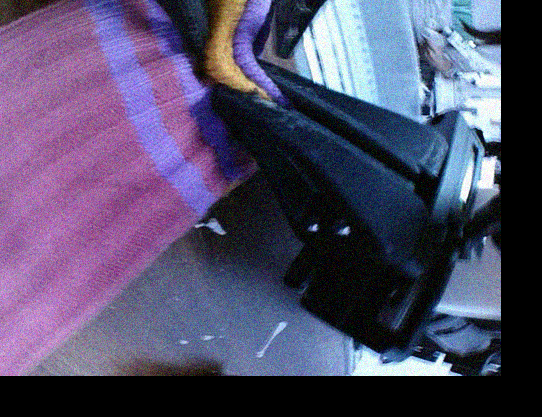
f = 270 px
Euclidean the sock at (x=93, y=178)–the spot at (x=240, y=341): 4.8 in.
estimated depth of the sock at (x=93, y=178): 2.6 in.
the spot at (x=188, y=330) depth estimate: 4.3 in.
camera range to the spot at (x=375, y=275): 3.4 in.
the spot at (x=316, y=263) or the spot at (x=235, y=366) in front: The spot at (x=316, y=263).
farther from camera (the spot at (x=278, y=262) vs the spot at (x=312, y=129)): The spot at (x=278, y=262).
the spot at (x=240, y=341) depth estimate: 5.4 in.
